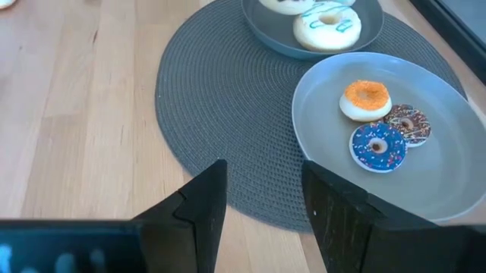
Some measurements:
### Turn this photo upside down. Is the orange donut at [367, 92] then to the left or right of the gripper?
left

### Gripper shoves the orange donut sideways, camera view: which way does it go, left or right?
right

